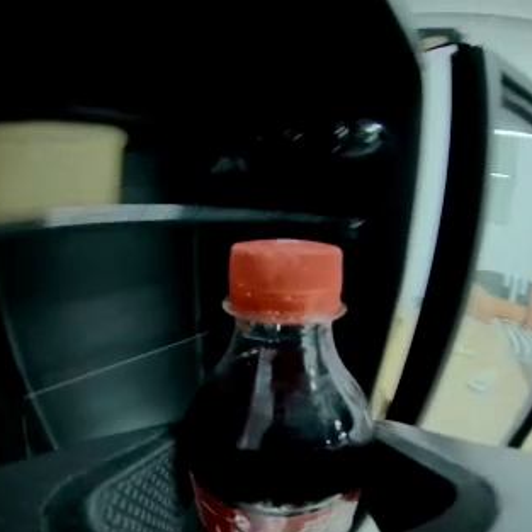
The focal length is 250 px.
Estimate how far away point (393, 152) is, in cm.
19.8
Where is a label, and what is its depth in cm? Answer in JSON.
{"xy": [267, 524], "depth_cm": 7.7}
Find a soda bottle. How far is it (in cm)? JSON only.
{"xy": [279, 422], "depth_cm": 7.9}
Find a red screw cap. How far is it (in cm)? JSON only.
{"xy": [286, 277], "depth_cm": 8.0}
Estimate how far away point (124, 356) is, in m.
0.375
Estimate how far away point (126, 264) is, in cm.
34.6
